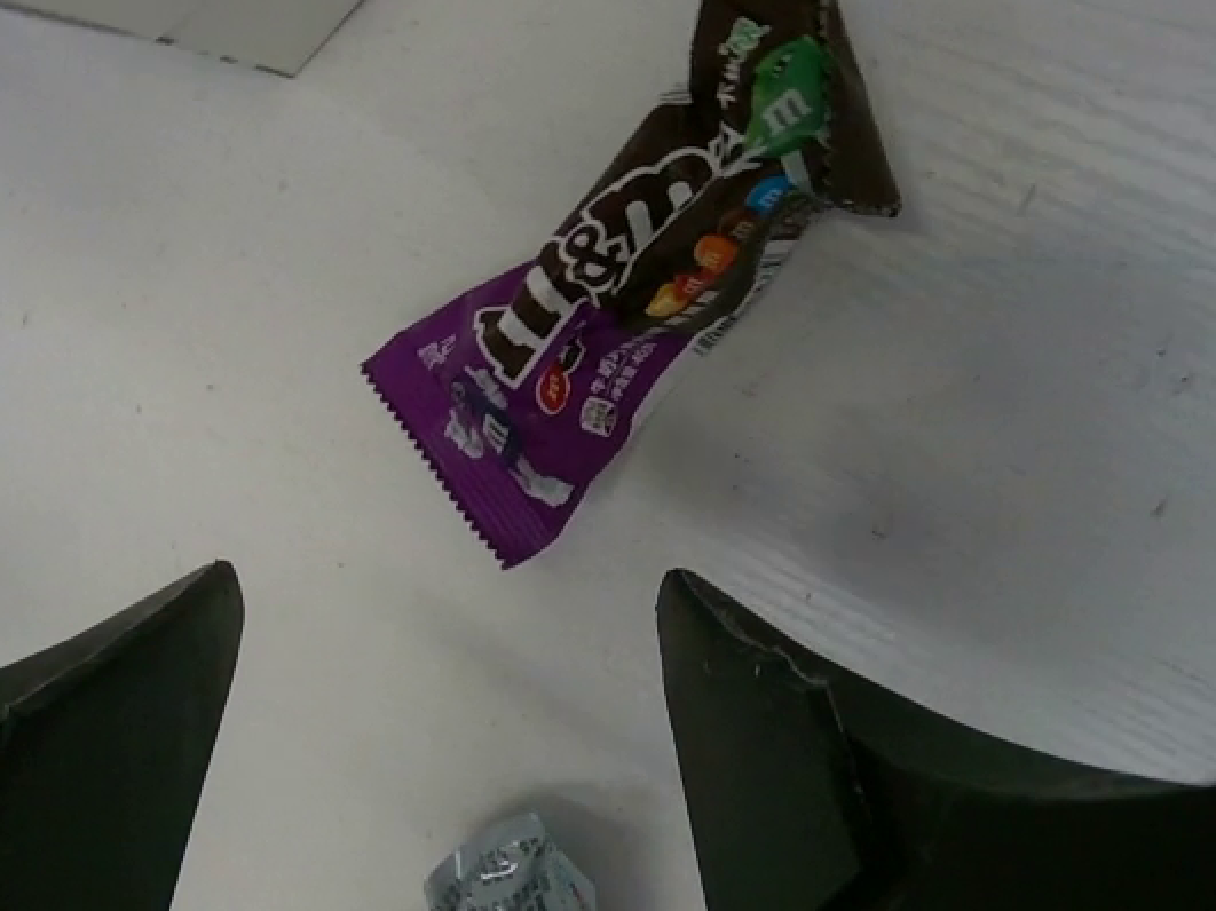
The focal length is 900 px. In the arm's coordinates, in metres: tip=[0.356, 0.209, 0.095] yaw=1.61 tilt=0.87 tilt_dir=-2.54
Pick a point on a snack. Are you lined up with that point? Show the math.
Snack: at (518, 385)
Going straight down, the gripper lands at: (633, 509)
Offset right in the image ≈ -0.014 m
Offset up in the image ≈ 0.032 m
Image right, in the arm's axes = (cos(yaw), sin(yaw)) = (cos(1.61), sin(1.61)) = (-0.039, 0.999)
Image up, in the arm's axes = (-sin(yaw), cos(yaw)) = (-0.999, -0.039)
Move = offset right × image right + offset up × image up = -0.014 × (-0.039, 0.999) + 0.032 × (-0.999, -0.039) = (-0.031, -0.015) m
Goal = tip + move = (0.356, 0.209) + (-0.031, -0.015) = (0.325, 0.194) m
Length of the move = √((-0.031)² + (-0.015)²) = 0.034 m
Lined up (within 0.02 m)? 0.034 ≥ 0.02, so no
